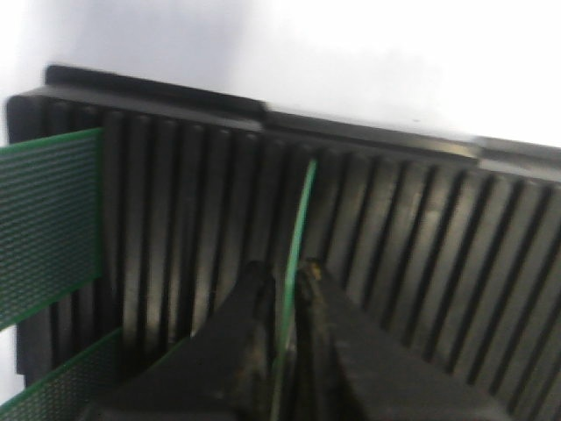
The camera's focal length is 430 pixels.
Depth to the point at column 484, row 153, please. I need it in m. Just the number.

0.164

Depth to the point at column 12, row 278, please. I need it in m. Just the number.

0.135

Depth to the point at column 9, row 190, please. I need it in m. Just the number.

0.126

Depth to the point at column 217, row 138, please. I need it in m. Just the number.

0.149

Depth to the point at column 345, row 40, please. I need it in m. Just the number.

0.169

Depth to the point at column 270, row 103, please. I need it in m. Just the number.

0.178

